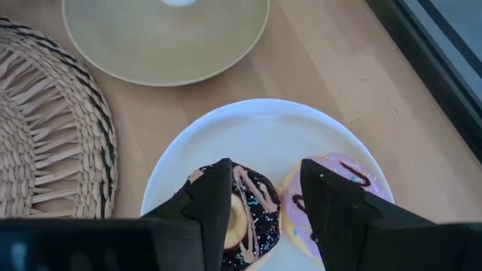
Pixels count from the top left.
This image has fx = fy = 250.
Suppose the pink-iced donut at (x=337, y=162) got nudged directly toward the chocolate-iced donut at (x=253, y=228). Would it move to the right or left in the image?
Left.
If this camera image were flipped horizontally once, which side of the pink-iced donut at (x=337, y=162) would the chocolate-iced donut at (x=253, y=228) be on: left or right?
Right.
